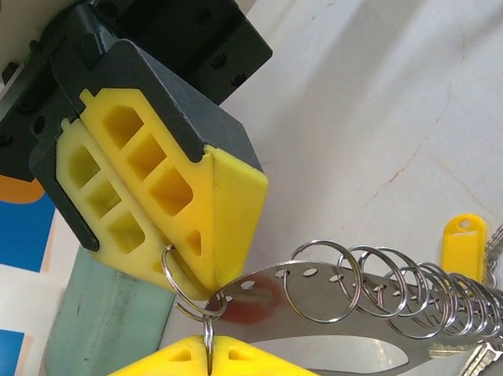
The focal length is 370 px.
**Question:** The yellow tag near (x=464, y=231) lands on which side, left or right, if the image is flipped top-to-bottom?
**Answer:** right

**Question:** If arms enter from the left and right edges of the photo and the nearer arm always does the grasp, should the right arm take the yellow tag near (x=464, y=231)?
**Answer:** yes

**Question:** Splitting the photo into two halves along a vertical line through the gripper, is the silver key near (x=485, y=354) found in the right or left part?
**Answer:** right

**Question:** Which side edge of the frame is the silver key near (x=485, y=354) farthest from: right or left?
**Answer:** left

